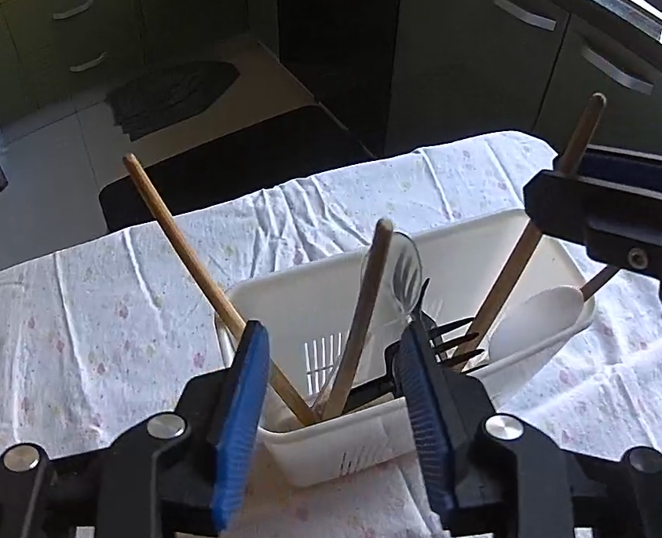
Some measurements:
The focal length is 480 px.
<question>Could you check if the point at (315, 32) is closer to the camera than 8 ft?</question>
<answer>yes</answer>
<question>Does the point at (44, 175) sit beyond the 4 ft mark from the camera?</question>
<answer>yes</answer>
<question>I'd like the distance from the camera to the point at (338, 62). Tell me briefly.</question>
<answer>4.2 ft, roughly.</answer>
<question>Which of these two is further from the camera: the point at (298, 67), the point at (402, 42)? Tell me briefly.</question>
<answer>That would be the point at (298, 67).</answer>
<question>Checking: how far is the point at (117, 190) from my camera right now? Tell me briefly.</question>
<answer>Looks like 4.6 ft.</answer>
